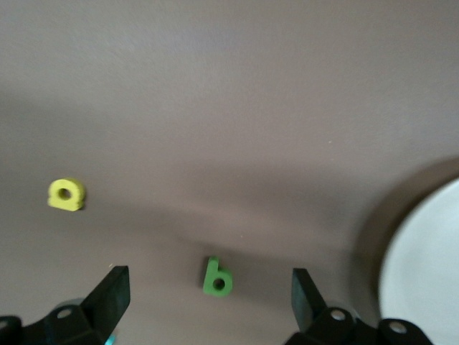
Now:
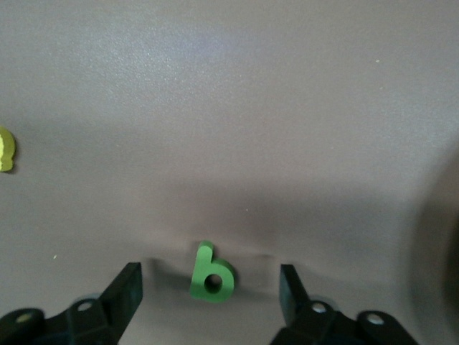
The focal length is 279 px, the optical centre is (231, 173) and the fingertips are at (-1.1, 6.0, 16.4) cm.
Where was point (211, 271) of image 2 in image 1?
[218, 276]
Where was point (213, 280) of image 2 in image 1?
[218, 281]
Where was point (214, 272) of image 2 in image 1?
[220, 277]
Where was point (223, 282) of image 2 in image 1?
[225, 284]
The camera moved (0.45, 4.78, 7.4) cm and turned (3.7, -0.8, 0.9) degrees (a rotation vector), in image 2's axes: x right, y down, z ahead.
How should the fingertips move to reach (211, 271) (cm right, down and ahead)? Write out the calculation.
In image 1: (218, 276)
Lens distortion: small
With the camera's turn undone = (218, 276) rotated by (-3.7, 0.8, -0.9) degrees = (223, 297)
Shift in y = 297 − 271 = 26 px
Pixels from centre = 297 − 173 = 124 px
Depth = (focal length × move down − pixels from centre × move ahead) ÷ shift = (279 × 4.78 − 124 × 7.4) ÷ 26 = (1333.62 − 917.6) ÷ 26 = 416.02 ÷ 26 = 16.0 cm
Right of the camera = (x − centre x) × depth ÷ focal length = (211 − 231) × 16.0 ÷ 279 = -1.1 cm
Down from the camera = (y − centre y) × depth ÷ focal length = (271 − 173) × 16.0 ÷ 279 = 5.6 cm
Offset = (right, down, depth) − fingertips = (-1.1, 5.6, 16.0) − (-1.1, 6.0, 16.4) = (0.0, -0.4, -0.4) cm
Between the fingers? yes
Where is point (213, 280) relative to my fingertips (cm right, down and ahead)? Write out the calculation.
In image 1: (218, 281)
Lens distortion: small
With the camera's turn undone = (218, 281) rotated by (-3.7, 0.8, -0.9) degrees = (223, 302)
Shift in y = 302 − 280 = 22 px
Pixels from centre = 302 − 173 = 129 px
Depth = (focal length × move down − pixels from centre × move ahead) ÷ shift = (279 × 4.78 − 129 × 7.4) ÷ 22 = (1333.62 − 954.6) ÷ 22 = 379.02 ÷ 22 = 17.2 cm
Right of the camera = (x − centre x) × depth ÷ focal length = (213 − 231) × 17.2 ÷ 279 = -1.1 cm
Down from the camera = (y − centre y) × depth ÷ focal length = (280 − 173) × 17.2 ÷ 279 = 6.6 cm
Offset = (right, down, depth) − fingertips = (-1.1, 6.6, 17.2) − (-1.1, 6.0, 16.4) = (0.0, 0.6, 0.8) cm
Between the fingers? maybe
